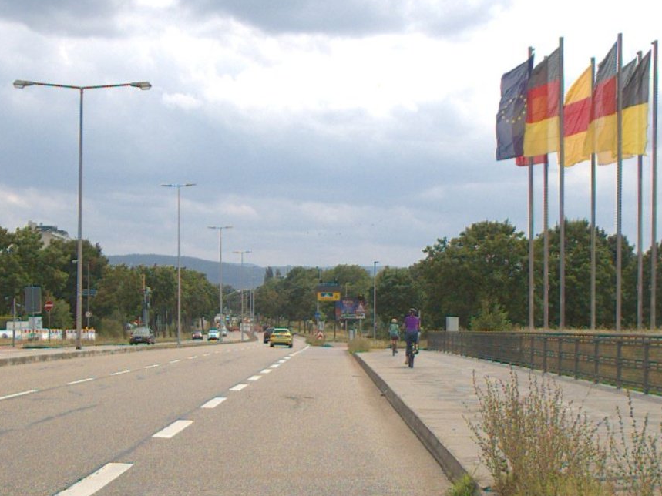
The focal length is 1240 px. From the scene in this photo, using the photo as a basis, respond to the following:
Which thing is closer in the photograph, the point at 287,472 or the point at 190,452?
the point at 287,472

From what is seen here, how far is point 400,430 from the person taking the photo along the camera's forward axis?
18.0 meters

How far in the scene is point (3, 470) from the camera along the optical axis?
11.7 m

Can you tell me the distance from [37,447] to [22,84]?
38051 millimetres

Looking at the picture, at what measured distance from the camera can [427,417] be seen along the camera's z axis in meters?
17.6

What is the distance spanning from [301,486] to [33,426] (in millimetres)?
6346

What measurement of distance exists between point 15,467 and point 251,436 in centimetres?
477

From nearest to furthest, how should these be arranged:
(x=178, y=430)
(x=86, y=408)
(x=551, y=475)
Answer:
(x=551, y=475) < (x=178, y=430) < (x=86, y=408)

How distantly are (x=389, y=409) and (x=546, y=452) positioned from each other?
14.0 metres

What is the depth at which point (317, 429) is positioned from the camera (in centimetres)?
1764

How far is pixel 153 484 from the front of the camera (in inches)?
441

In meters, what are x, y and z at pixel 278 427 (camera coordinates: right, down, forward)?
(-0.74, 2.45, 17.69)

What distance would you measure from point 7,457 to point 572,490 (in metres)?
6.43

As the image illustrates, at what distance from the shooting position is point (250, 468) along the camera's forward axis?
12622 millimetres

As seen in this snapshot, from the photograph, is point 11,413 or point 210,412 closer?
point 11,413

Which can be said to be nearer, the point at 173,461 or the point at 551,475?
the point at 551,475

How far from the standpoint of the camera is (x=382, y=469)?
12.9 m

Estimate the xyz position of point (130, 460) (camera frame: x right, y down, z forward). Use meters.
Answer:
(-2.10, 2.13, 12.85)

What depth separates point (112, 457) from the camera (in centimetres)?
1314

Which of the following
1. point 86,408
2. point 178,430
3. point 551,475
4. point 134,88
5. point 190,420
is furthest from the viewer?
point 134,88

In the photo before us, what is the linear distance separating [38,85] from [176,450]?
124ft

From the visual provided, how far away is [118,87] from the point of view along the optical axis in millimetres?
49518

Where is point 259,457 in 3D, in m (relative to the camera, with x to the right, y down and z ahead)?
(-0.79, 2.21, 13.66)
